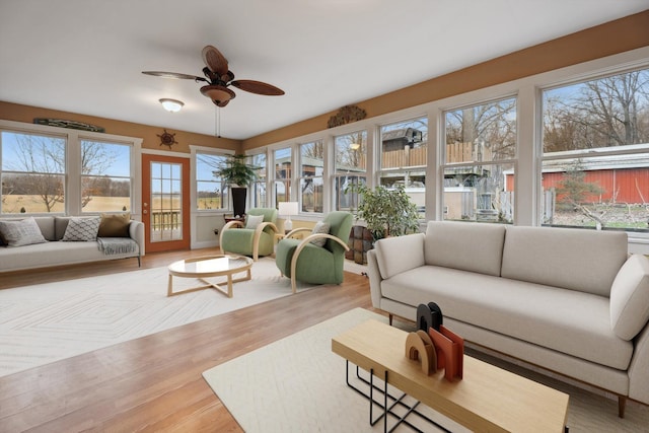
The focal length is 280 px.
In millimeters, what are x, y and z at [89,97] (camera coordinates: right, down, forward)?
(-3485, -1761, 4172)

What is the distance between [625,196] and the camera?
8.00 ft

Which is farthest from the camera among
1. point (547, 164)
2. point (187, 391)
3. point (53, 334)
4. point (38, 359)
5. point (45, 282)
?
point (45, 282)

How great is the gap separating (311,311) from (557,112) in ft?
10.2

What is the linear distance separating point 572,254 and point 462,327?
3.18 feet

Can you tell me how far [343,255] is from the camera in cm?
365

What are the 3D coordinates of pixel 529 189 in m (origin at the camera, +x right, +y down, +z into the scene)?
(2.07, -0.28, 2.83)

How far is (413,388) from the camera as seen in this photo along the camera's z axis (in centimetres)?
113

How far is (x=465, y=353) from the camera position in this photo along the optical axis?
208cm

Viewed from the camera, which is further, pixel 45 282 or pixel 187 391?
pixel 45 282

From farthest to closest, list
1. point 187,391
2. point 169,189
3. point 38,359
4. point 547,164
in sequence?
point 169,189 > point 547,164 > point 38,359 > point 187,391

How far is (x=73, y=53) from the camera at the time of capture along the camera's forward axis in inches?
113

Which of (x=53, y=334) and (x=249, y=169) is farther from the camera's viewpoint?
(x=249, y=169)

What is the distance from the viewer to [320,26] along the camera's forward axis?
8.12 ft

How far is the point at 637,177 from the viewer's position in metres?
2.38

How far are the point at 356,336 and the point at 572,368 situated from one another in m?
1.15

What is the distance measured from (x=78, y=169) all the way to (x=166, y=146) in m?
1.56

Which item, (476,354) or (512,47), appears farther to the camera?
(512,47)

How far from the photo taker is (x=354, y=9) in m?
2.25

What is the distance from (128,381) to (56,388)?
1.25 feet

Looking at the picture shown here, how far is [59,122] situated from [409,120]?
18.8 feet

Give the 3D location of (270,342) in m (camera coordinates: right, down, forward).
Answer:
(-0.42, 0.98, 2.19)

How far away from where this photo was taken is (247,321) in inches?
99.9
